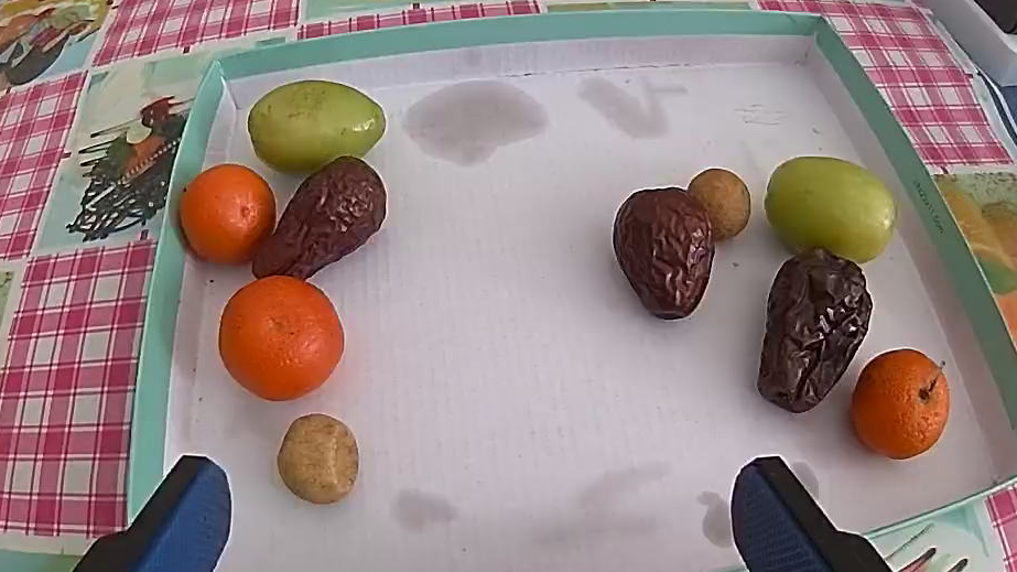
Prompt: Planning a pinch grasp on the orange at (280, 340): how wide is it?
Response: 3.7 cm

